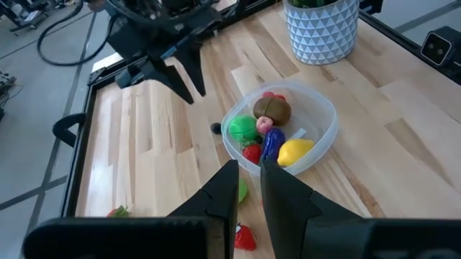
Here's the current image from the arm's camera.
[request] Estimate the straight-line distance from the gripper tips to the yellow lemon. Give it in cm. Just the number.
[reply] 23.6
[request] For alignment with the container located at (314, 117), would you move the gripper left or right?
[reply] right
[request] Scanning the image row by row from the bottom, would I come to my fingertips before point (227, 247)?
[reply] no
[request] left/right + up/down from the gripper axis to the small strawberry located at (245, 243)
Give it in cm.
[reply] 0.8 to the right; 19.4 down
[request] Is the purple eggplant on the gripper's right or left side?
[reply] right
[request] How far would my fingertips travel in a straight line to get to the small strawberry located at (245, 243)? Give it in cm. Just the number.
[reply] 24.4
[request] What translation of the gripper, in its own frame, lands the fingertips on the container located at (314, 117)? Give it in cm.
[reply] 13.5 to the right; 6.2 down; 30.2 forward
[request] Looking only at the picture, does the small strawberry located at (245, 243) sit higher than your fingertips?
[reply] no
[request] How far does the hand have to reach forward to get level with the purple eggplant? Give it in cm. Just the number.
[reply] 24.4
